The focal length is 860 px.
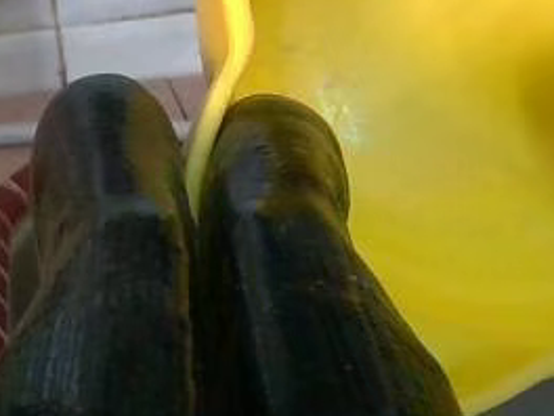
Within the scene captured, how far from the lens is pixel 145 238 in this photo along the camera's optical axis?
7.0 centimetres

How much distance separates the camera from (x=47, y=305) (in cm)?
6.4

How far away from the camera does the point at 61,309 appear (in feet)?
0.206

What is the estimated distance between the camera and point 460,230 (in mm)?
160

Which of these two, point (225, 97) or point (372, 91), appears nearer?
point (225, 97)

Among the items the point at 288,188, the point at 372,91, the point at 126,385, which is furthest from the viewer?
the point at 372,91

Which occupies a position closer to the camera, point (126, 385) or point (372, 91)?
point (126, 385)

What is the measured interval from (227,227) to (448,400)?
23mm

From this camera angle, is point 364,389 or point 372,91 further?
point 372,91

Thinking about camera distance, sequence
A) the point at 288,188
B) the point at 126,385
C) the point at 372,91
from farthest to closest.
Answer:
the point at 372,91 > the point at 288,188 > the point at 126,385

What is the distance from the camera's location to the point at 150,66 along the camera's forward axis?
18.25 inches

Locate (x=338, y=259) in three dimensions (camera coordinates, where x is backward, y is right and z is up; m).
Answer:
(-0.072, 0.005, -0.004)

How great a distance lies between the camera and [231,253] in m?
0.074

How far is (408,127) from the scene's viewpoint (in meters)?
0.162

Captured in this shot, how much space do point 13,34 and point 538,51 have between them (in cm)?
33.1

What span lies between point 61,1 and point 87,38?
2.5 centimetres

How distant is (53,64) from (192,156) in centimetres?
37.3

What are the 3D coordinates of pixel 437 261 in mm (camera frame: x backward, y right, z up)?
(-156, 27, -9)

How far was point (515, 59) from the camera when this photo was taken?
0.168m

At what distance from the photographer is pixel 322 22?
15.6 centimetres

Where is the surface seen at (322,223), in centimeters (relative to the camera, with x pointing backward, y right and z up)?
(-7.6, 0.4, -0.1)

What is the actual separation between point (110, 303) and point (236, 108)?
0.147 feet
